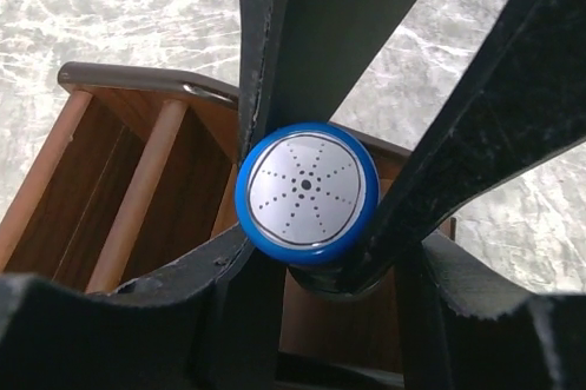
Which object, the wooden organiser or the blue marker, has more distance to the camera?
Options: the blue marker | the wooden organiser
the wooden organiser
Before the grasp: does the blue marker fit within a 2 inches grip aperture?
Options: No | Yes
Yes
